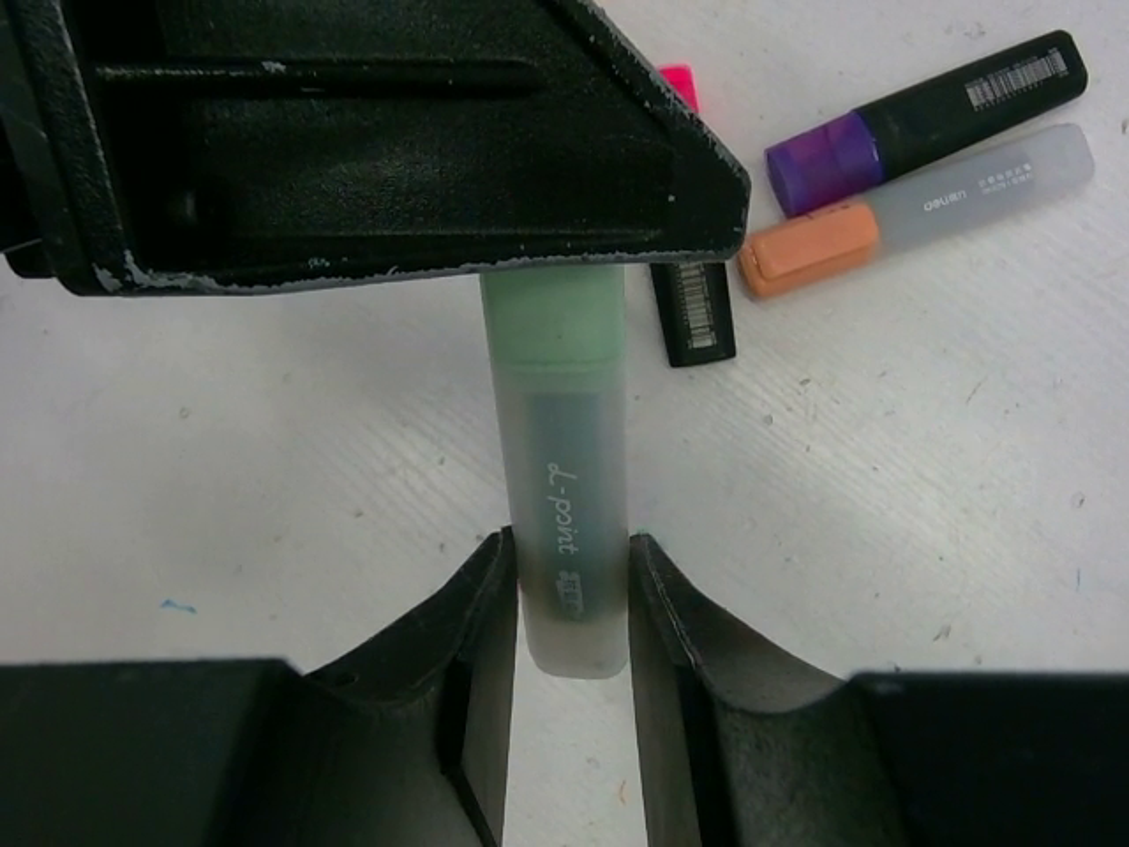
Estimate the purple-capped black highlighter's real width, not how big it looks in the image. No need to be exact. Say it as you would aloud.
twenty-six millimetres
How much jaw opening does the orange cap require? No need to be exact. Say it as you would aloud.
twenty-three millimetres
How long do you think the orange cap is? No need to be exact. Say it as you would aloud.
forty-six millimetres
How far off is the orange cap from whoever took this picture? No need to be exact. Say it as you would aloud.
two hundred thirty-three millimetres
